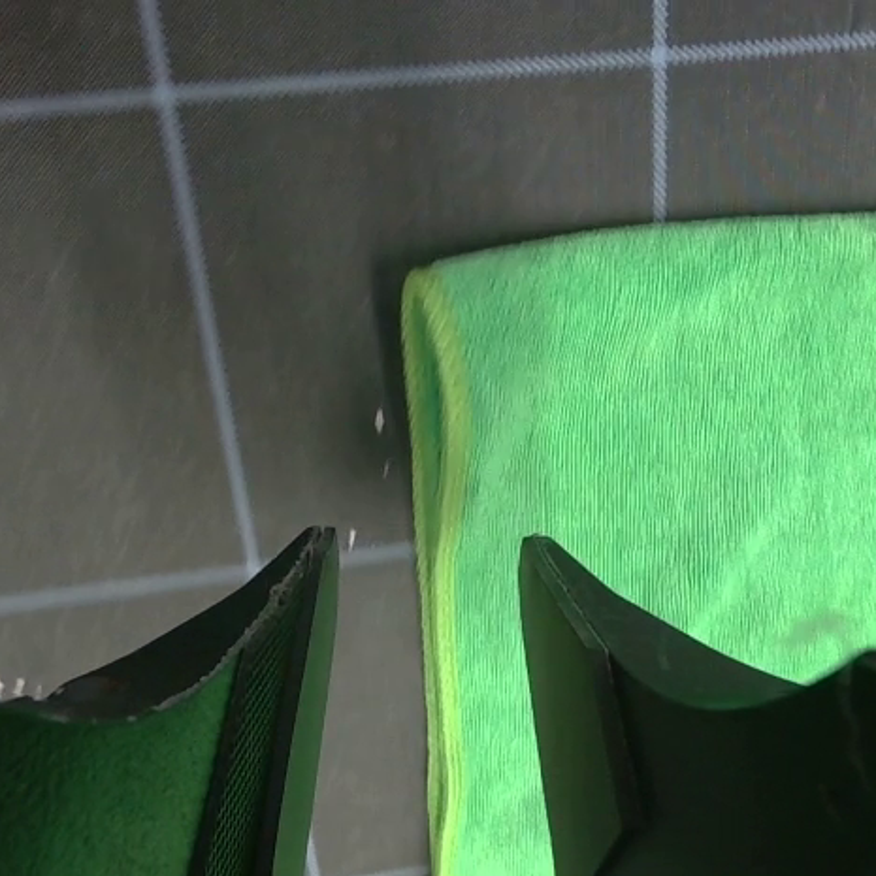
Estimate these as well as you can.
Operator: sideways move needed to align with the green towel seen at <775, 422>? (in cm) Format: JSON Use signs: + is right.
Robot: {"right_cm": 8.8}
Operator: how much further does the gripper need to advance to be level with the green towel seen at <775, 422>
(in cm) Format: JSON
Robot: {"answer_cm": 4.4}
